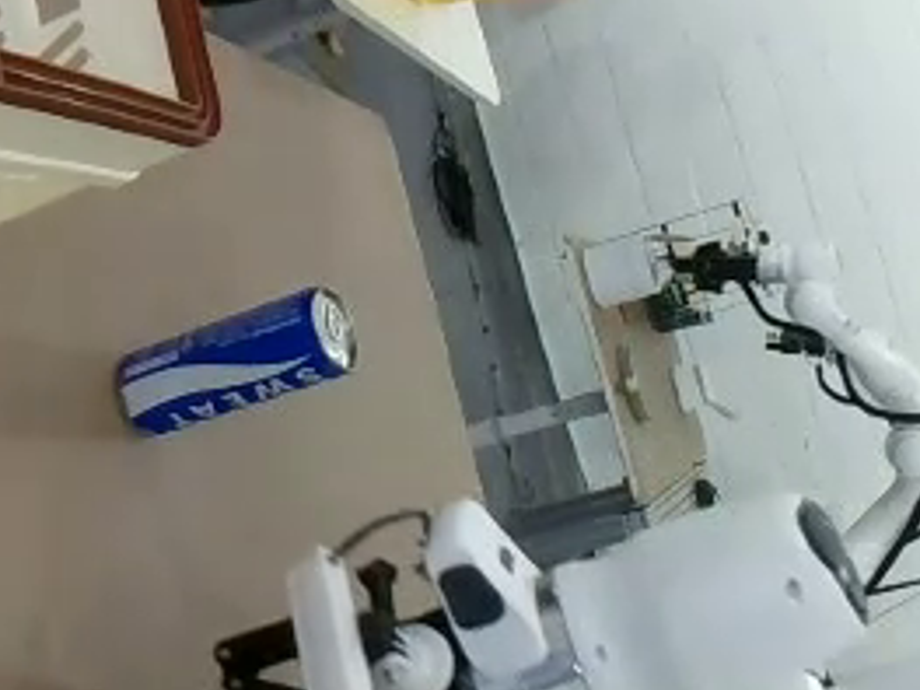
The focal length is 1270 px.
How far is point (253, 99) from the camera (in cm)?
102.4
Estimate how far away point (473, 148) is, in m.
4.516
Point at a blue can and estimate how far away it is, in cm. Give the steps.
Location: (285, 348)
Edges: (123, 405), (346, 324)
Size in the image = √((346 - 123)² + (405 - 324)²) = 237 px
True size ≈ 13.8 cm
Depth = focal length · true size / size in the image = 1270 · 13.8 / 237 = 73.9 cm
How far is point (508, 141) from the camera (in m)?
4.489
